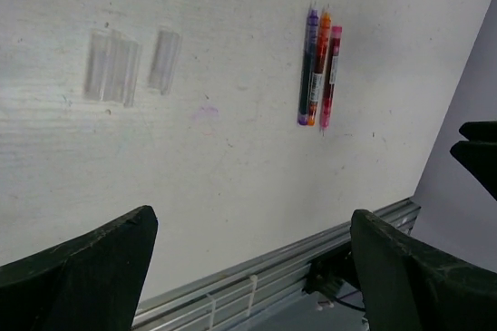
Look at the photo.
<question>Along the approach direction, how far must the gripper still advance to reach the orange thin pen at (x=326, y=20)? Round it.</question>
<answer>about 10 in</answer>
